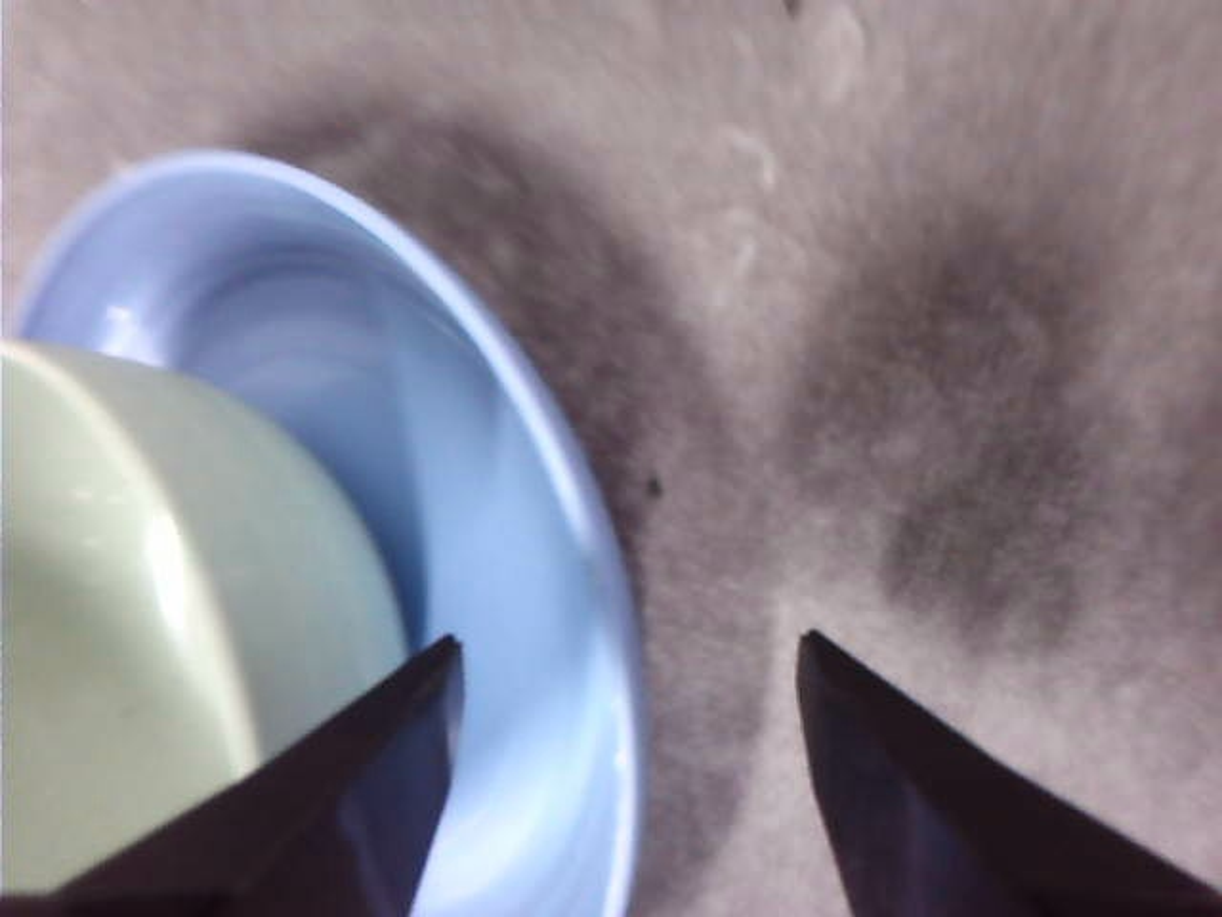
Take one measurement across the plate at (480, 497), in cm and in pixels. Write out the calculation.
Real span ≈ 16.2 cm
Opposite edges: (149, 165), (632, 876)
Apparent span = √((632 − 149)² + (876 − 165)²) = 860 px
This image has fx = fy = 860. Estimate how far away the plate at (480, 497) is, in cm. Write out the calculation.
Distance from the camera = focal length × real span ÷ apparent span = 860 × 16.2 ÷ 860 = 16.2 cm
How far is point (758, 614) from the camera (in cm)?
14.4
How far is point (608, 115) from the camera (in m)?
0.145
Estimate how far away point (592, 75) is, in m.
0.145
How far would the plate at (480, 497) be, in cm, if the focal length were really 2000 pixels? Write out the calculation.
Distance from the camera = focal length × real span ÷ apparent span = 2000 × 16.2 ÷ 860 = 37.7 cm
